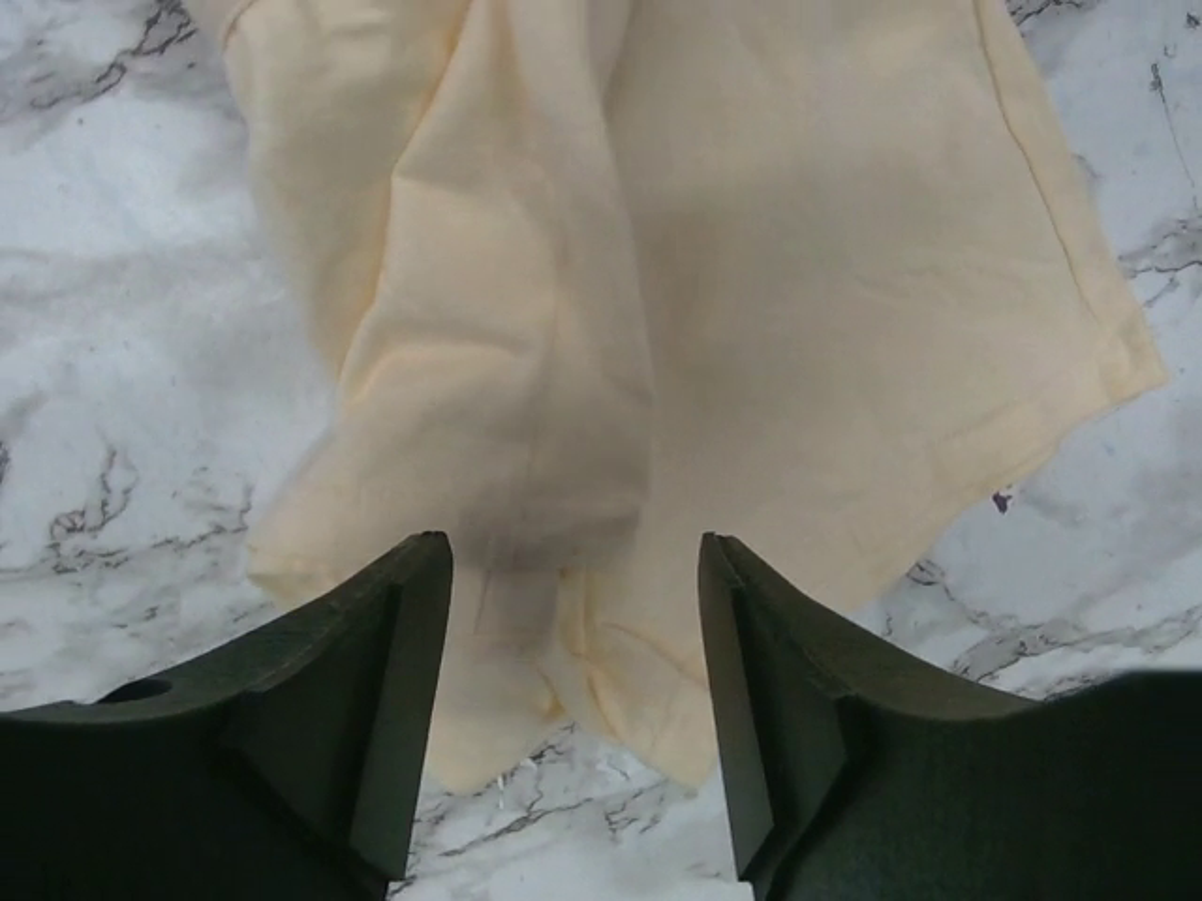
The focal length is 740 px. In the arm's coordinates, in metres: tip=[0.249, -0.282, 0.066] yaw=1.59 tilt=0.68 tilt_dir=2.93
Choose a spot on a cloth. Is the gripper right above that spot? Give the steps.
Cloth: at (658, 273)
Going straight down, the gripper lands at: (557, 514)
Offset right in the picture ≈ 0.029 m
Offset up in the picture ≈ 0.057 m
Picture right, in the arm's axes = (cos(yaw), sin(yaw)) = (cos(1.59), sin(1.59)) = (-0.019, 1.000)
Picture up, in the arm's axes = (-sin(yaw), cos(yaw)) = (-1.000, -0.019)
Move = offset right × picture right + offset up × picture up = 0.029 × (-0.019, 1.000) + 0.057 × (-1.000, -0.019) = (-0.058, 0.028) m
New position = tip + move = (0.249, -0.282) + (-0.058, 0.028) = (0.191, -0.254) m
Distance to move = √((-0.058)² + 0.028²) = 0.064 m
Lined up (within 0.02 m)? 0.064 ≥ 0.02, so no
